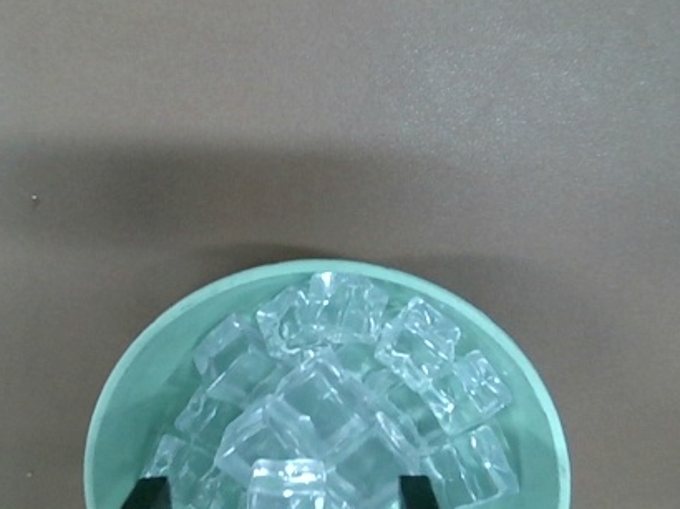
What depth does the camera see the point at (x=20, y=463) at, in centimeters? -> Approx. 22.9 cm
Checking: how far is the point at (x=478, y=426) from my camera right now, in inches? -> Approx. 7.4 in
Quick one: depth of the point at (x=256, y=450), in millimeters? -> Approx. 195 mm
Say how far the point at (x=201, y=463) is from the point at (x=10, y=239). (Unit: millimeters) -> Approx. 100 mm
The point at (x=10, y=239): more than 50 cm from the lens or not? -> No
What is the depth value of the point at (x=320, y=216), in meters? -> Approx. 0.211 m
